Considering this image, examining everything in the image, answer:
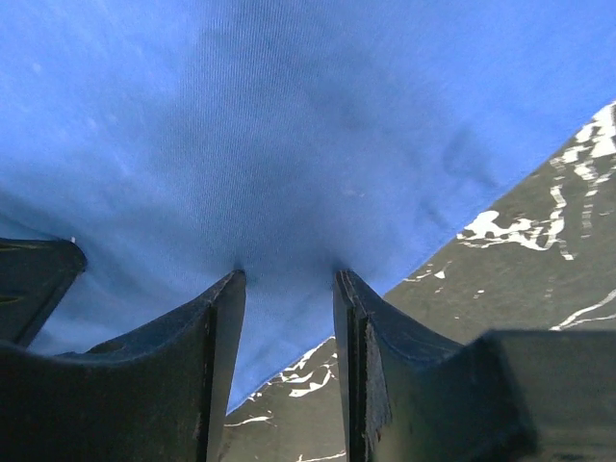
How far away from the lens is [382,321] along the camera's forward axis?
90mm

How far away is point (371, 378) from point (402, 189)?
79 mm

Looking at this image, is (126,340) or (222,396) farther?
(222,396)

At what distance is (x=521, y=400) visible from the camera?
3.1 cm

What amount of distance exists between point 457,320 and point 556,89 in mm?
111

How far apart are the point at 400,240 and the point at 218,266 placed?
7.6 cm

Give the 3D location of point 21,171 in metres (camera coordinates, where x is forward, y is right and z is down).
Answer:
(0.140, -0.107, -0.023)

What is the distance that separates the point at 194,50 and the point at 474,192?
10.4 cm

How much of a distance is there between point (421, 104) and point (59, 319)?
0.639 feet

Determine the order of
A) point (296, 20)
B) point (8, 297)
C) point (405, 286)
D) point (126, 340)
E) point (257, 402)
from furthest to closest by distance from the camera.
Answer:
1. point (257, 402)
2. point (405, 286)
3. point (8, 297)
4. point (296, 20)
5. point (126, 340)

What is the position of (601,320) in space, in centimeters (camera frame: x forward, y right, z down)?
(17.8, 13.9, 4.1)

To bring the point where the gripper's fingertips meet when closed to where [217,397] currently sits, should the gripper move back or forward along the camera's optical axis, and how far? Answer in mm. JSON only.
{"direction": "back", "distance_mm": 50}

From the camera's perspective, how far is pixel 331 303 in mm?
169

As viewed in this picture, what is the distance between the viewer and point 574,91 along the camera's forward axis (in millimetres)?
113

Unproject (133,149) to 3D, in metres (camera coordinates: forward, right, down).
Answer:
(0.132, -0.061, -0.030)

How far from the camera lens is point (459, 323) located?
18.5 cm

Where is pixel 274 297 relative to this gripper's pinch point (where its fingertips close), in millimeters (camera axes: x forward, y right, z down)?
(19, -7, 11)

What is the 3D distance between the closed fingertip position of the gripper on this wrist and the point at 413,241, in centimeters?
5.1

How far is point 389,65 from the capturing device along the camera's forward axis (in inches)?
4.37

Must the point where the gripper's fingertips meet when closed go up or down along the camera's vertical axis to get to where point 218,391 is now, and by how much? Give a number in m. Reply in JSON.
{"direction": "down", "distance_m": 0.026}

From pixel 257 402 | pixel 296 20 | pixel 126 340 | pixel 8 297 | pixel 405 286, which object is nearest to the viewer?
pixel 126 340

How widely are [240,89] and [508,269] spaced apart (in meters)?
0.132

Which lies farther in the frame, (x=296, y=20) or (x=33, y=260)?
(x=33, y=260)

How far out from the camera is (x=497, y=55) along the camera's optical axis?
0.354 feet

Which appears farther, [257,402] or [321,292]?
[257,402]

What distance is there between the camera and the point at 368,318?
93 mm

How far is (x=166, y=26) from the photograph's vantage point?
4.27 inches
